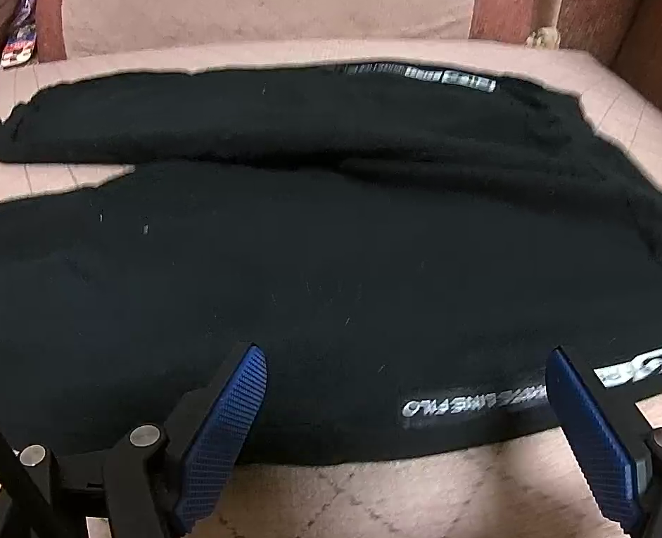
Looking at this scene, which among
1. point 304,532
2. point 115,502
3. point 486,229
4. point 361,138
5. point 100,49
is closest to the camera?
point 115,502

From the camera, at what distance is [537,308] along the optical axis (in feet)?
0.53

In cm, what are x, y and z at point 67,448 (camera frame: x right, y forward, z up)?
(-9.8, 12.6, -6.6)

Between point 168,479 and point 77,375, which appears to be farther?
point 77,375

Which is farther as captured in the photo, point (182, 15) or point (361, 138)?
point (182, 15)

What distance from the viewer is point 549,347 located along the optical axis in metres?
0.15

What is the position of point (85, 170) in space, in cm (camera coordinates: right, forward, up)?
(-17.9, 27.1, 6.5)

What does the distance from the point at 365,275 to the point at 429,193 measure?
0.226ft

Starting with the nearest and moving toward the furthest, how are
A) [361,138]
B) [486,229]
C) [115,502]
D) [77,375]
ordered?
1. [115,502]
2. [77,375]
3. [486,229]
4. [361,138]

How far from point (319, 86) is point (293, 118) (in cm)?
7.3

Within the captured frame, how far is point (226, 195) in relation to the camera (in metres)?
0.23

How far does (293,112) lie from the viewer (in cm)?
28.2

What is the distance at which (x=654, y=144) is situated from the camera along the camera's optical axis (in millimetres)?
295

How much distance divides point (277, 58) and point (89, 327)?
0.36 m

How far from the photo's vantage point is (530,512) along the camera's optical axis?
0.355 feet

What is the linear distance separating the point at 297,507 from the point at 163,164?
0.21 metres

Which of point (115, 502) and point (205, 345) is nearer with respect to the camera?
point (115, 502)

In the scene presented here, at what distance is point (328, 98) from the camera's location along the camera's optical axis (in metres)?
0.30

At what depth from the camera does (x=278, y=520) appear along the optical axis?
117 millimetres

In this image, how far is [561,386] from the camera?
3.86 inches

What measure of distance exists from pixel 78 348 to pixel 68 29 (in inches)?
24.29

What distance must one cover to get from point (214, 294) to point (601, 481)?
0.15m

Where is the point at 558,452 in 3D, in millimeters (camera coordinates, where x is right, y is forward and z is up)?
(73, 121, -63)
